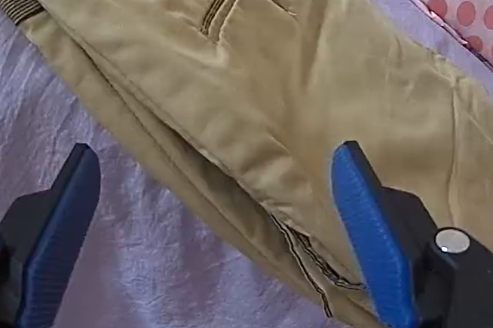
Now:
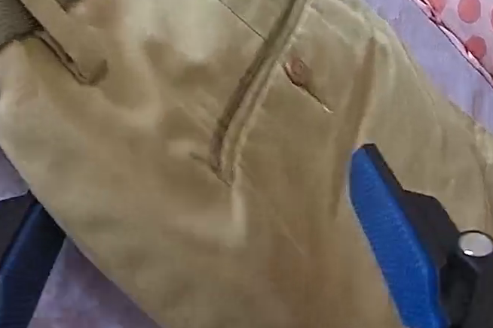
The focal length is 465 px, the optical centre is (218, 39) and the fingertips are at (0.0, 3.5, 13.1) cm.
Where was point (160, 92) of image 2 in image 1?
out of view
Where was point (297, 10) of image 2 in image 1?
out of view
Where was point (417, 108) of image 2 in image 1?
[371, 25]
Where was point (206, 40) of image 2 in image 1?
out of view
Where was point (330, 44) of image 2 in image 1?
out of view
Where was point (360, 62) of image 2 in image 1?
out of view
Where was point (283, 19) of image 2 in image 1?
out of view
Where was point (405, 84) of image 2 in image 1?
[358, 6]
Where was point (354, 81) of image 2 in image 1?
out of view
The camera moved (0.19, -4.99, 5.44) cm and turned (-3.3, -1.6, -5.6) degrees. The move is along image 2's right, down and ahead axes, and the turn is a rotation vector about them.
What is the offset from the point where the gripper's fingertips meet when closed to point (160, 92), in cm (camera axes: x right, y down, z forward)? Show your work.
In image 1: out of view, so can't triangulate
Depth by eye ≈ 13.4 cm
Right of the camera = (x - centre x) * depth / focal length = (160 - 218) * 13.4 / 465 = -1.7 cm
Down from the camera = (y - centre y) * depth / focal length = (92 - 39) * 13.4 / 465 = 1.5 cm
Offset = (right, down, depth) - fingertips = (-1.7, 1.5, 13.4) - (0.0, 3.5, 13.1) = (-1.7, -2.0, 0.3) cm
Between the fingers? maybe
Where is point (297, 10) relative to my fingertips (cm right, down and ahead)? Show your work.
In image 1: out of view, so can't triangulate
Depth by eye ≈ 19.7 cm
Right of the camera = (x - centre x) * depth / focal length = (297 - 218) * 19.7 / 465 = 3.3 cm
Down from the camera = (y - centre y) * depth / focal length = (10 - 39) * 19.7 / 465 = -1.2 cm
Offset = (right, down, depth) - fingertips = (3.3, -1.2, 19.7) - (0.0, 3.5, 13.1) = (3.3, -4.7, 6.6) cm
Between the fingers? no
